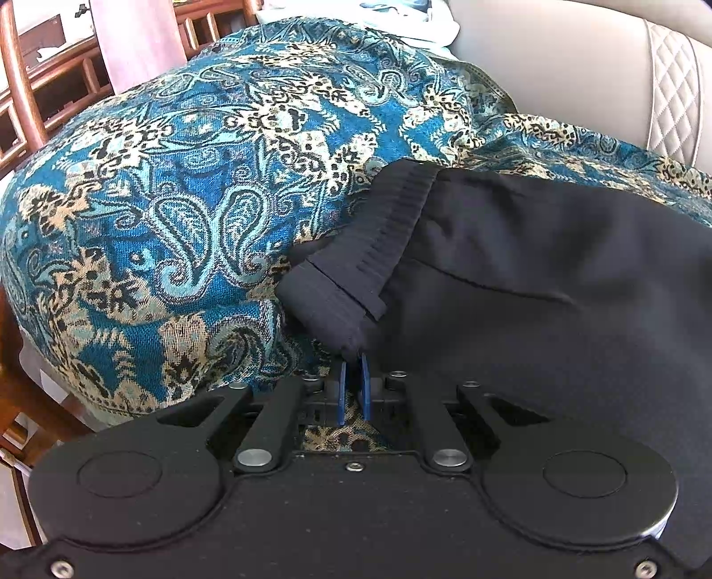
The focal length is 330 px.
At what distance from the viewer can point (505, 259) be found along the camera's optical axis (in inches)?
6.55

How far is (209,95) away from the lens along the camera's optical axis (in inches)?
8.30

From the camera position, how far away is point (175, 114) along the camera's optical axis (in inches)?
7.52

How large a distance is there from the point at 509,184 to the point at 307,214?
13.4 cm

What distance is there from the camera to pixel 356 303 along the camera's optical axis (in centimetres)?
16.3

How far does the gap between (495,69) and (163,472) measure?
0.539m

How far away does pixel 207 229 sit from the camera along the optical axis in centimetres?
17.7

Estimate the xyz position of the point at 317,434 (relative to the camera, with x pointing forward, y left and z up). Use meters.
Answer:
(0.149, 0.018, -0.076)

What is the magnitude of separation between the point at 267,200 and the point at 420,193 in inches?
3.86

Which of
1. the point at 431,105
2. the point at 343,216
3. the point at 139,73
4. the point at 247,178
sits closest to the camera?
the point at 247,178

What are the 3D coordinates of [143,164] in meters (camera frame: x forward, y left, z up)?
(0.167, 0.131, 0.071)

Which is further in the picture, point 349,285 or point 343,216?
point 343,216

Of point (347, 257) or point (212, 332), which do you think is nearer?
point (212, 332)

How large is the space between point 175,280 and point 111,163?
9.4cm

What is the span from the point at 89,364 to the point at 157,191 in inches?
4.14

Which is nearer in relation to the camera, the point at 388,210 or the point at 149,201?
the point at 149,201

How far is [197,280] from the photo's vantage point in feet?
0.558

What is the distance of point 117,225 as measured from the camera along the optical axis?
0.149 metres

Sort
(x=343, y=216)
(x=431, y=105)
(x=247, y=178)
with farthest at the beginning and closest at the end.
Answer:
(x=431, y=105) → (x=343, y=216) → (x=247, y=178)

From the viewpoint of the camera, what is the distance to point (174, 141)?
0.182 metres

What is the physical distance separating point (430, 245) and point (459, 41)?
0.433m

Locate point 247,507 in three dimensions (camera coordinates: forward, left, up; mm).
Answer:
(45, 18, -39)

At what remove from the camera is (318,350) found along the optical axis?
0.612ft
